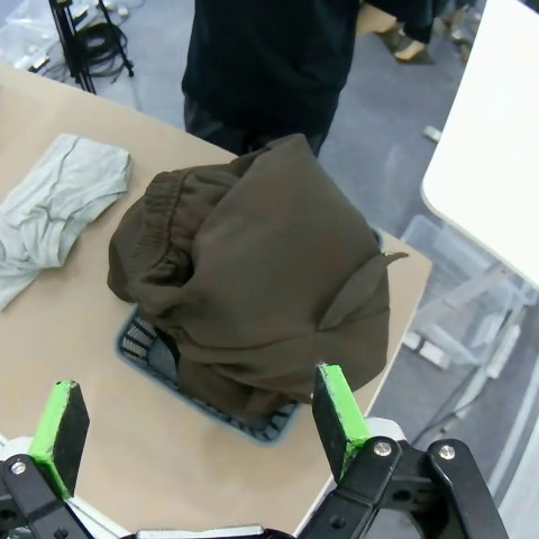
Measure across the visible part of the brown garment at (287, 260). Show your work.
Actual span: about 23.2 cm
Edges: (175, 339), (357, 212)
Span in the image = sqrt((357 - 175)^2 + (339 - 212)^2) = 222 px
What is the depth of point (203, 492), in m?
0.51
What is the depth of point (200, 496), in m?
0.51
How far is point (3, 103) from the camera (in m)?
0.76
